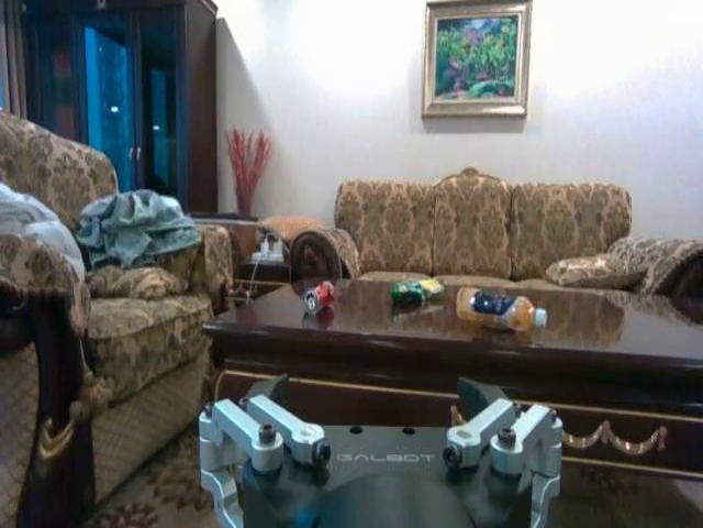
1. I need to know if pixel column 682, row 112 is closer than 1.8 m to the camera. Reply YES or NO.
NO
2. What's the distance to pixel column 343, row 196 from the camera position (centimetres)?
It's about 270.8 cm away.
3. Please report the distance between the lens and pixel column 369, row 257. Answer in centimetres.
About 261.5 cm from the camera.
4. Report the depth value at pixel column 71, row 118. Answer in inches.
Depth: 117.2 in.
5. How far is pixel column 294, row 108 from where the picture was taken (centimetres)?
302.1 cm.
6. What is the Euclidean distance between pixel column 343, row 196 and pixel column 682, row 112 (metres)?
Looks like 2.481 m.
